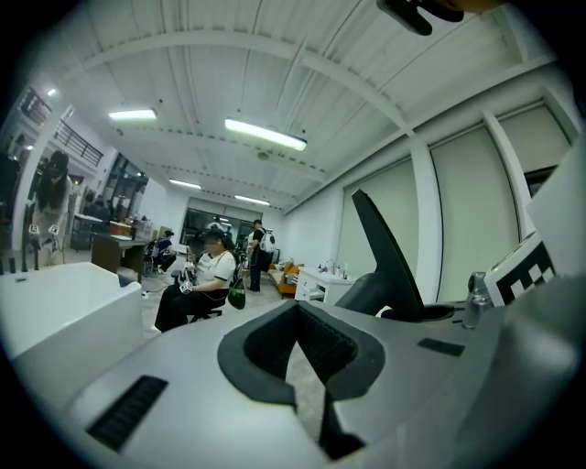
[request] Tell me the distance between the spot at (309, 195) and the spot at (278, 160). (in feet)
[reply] 5.1 feet
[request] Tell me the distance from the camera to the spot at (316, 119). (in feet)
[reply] 5.4 feet
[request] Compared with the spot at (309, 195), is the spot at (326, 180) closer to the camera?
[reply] Yes
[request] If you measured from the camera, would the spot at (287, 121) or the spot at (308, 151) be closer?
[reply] The spot at (287, 121)
